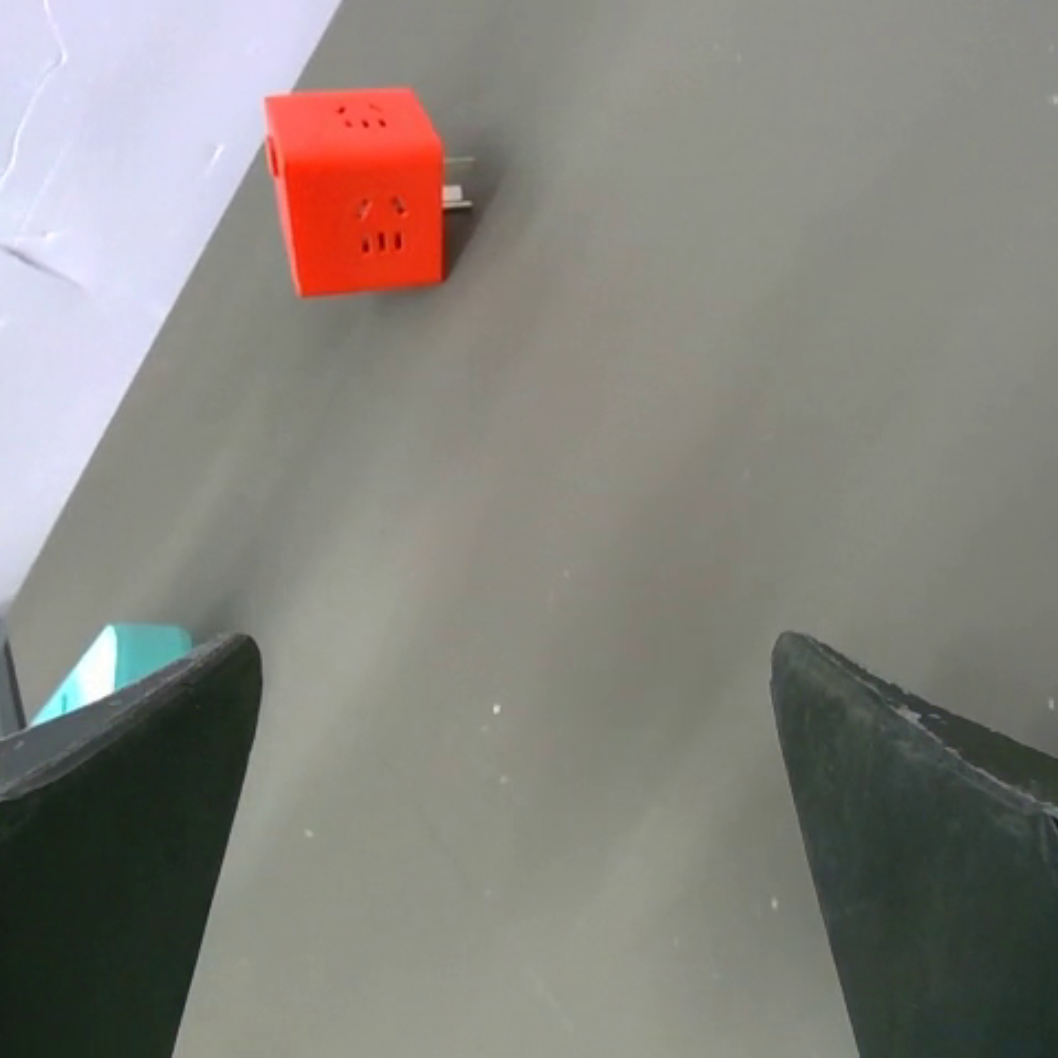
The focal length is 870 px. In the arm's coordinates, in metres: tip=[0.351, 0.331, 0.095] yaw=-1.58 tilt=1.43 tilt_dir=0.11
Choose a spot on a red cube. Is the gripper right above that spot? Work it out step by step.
Red cube: at (355, 190)
Spot straight below the gripper: (738, 750)
Offset right in the picture ≈ -0.097 m
Offset up in the picture ≈ 0.212 m
Picture right, in the arm's axes = (cos(yaw), sin(yaw)) = (cos(-1.58), sin(-1.58)) = (-0.009, -1.000)
Picture up, in the arm's axes = (-sin(yaw), cos(yaw)) = (1.000, -0.009)
Move = offset right · picture right + offset up · picture up = -0.097 · (-0.009, -1.000) + 0.212 · (1.000, -0.009) = (0.213, 0.095) m
Goal = tip + move = (0.351, 0.331) + (0.213, 0.095) = (0.564, 0.426) m
Length of the move = √(0.213² + 0.095²) = 0.233 m
Lined up (within 0.02 m)? 0.233 ≥ 0.02, so no
